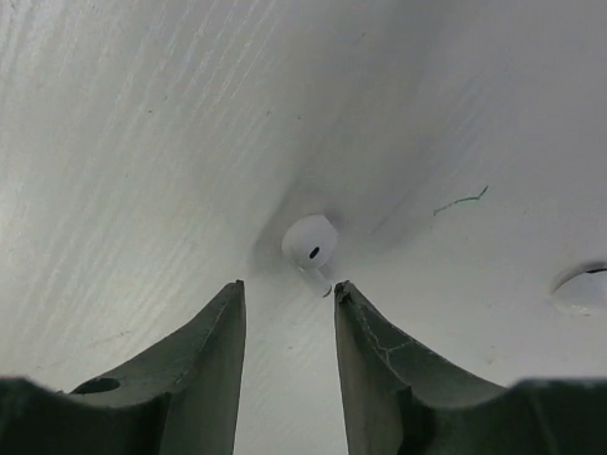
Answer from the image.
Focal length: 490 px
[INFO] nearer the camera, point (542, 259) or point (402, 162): point (402, 162)
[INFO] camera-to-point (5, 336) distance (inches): 7
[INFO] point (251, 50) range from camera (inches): 5
